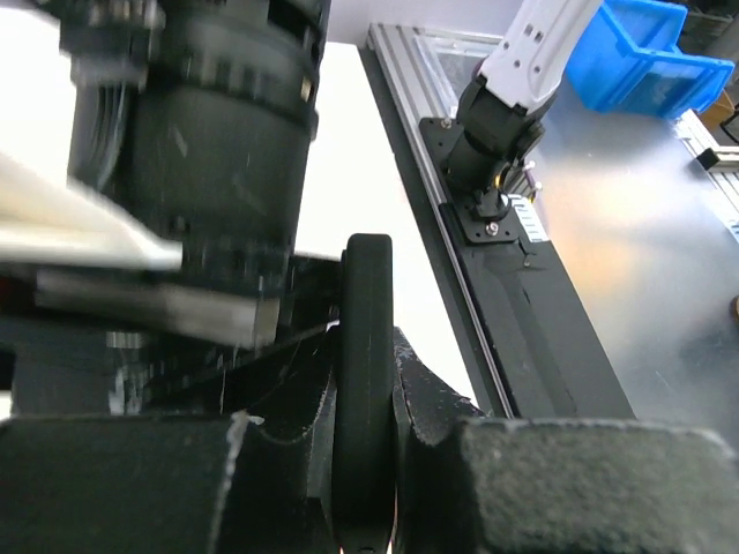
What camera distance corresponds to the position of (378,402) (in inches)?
3.69

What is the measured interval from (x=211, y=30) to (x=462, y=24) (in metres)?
0.747

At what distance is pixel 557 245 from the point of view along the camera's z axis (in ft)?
1.827

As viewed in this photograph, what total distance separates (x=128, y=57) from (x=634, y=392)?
530mm

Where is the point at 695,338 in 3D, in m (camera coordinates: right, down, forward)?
(0.391, 0.066, 0.542)

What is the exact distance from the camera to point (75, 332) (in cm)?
7.3

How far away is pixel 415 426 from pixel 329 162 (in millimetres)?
485

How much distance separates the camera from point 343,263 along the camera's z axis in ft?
0.393

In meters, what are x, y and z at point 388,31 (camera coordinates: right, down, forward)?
(0.024, -0.388, 0.691)

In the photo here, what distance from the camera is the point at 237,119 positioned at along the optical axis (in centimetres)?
9.9

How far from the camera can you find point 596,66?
708 mm

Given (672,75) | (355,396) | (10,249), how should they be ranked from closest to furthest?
(10,249), (355,396), (672,75)

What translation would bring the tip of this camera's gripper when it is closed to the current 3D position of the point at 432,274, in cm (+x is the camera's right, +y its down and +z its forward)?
(6.6, -2.8, 33.6)

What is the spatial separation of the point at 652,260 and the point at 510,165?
256mm

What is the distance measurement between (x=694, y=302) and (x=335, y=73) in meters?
0.557

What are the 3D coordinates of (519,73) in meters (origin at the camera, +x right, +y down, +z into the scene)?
(0.132, -0.190, 0.406)

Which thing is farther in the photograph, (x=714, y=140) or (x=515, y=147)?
(x=714, y=140)

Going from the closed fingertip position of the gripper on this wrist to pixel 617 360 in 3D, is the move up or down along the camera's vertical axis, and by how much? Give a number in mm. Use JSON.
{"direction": "down", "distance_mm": 66}

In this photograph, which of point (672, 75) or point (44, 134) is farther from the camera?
point (672, 75)

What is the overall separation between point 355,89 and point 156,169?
0.562 metres

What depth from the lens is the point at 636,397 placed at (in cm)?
47.5

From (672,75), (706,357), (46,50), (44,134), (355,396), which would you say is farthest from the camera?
(672,75)

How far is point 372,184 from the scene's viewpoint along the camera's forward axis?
1.726 ft

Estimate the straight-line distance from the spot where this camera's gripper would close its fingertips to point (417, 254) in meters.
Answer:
0.351

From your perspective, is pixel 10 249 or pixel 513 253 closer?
pixel 10 249

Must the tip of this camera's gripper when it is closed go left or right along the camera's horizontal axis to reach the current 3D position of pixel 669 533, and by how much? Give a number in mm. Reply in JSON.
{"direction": "right", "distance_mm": 21}

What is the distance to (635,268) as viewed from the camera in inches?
22.69
